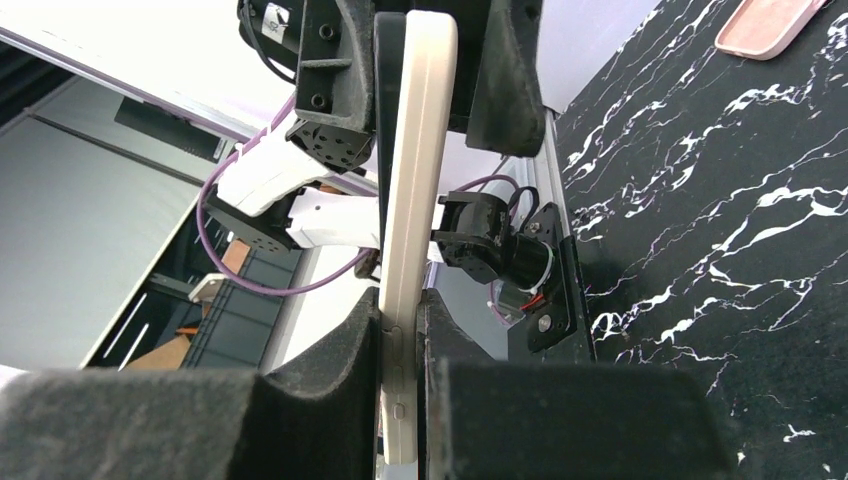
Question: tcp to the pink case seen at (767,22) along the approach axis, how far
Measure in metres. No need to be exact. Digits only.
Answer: 0.29

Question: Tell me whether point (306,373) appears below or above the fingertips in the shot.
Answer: below

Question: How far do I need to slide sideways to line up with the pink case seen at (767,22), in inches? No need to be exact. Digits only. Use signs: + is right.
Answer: 12

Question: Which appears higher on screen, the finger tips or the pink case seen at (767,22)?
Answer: the pink case seen at (767,22)

